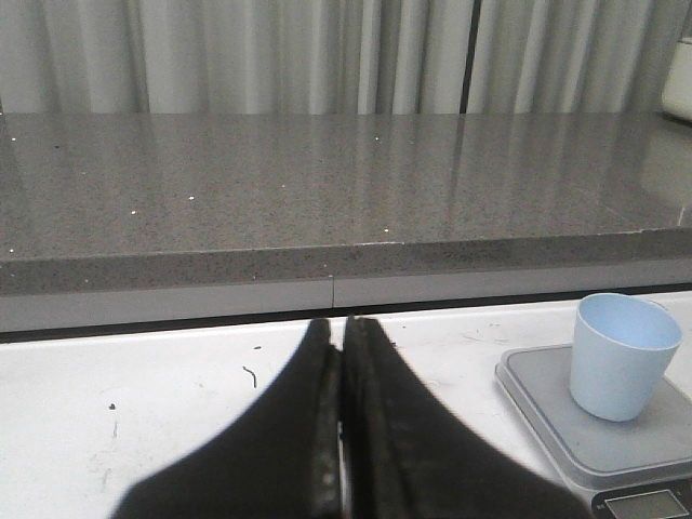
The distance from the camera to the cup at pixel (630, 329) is 17.3 in.
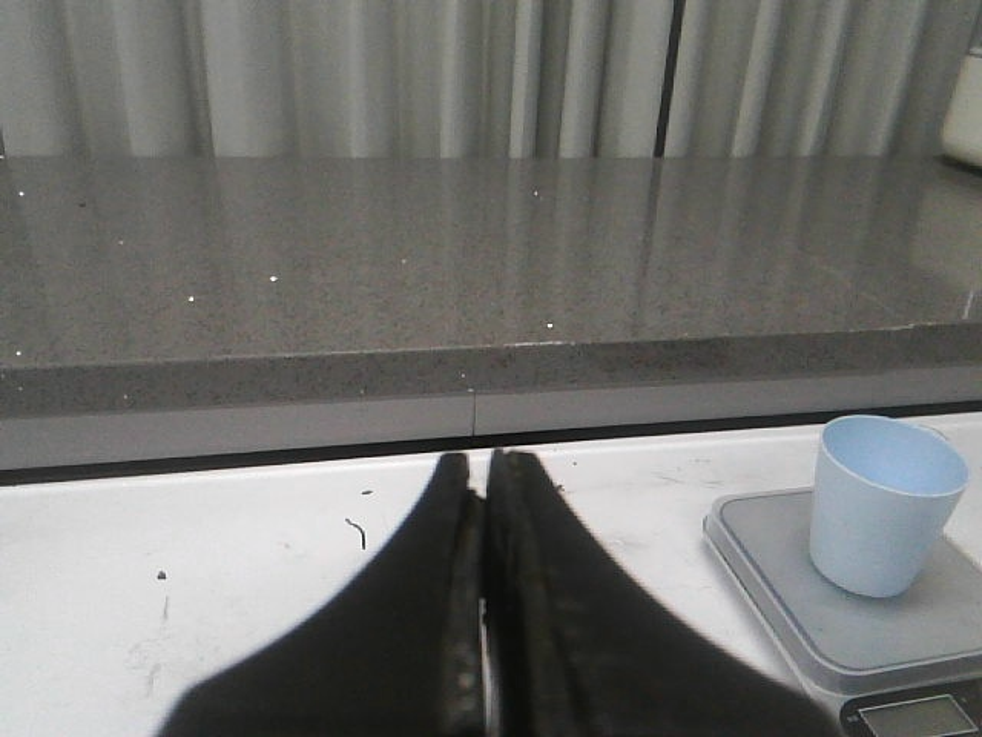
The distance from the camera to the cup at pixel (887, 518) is 15.7 in.
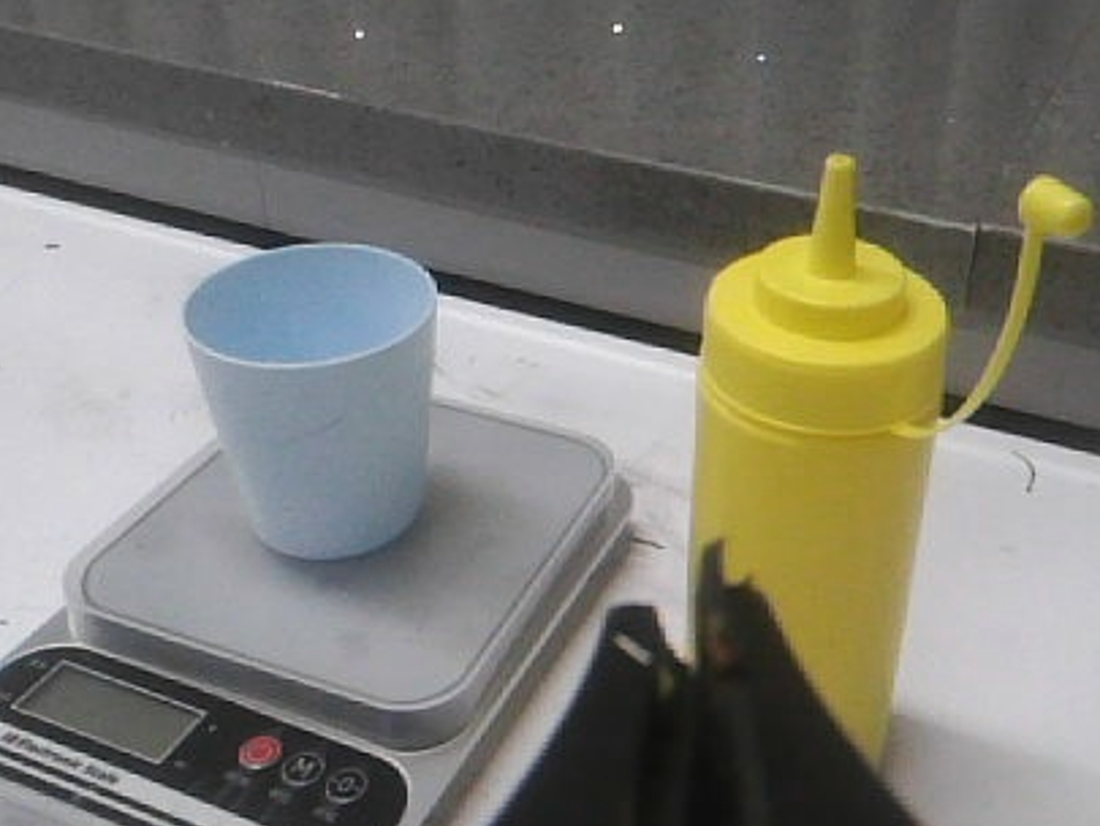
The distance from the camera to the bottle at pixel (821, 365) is 12.0 in.
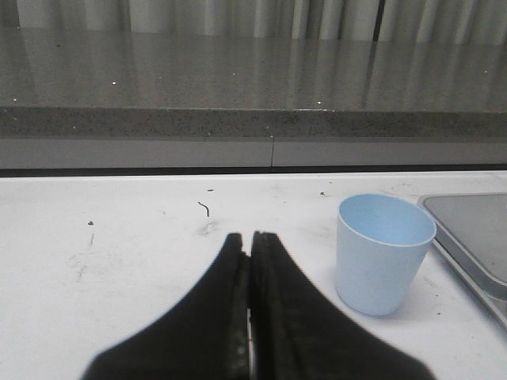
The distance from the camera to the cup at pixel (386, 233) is 13.9 in.
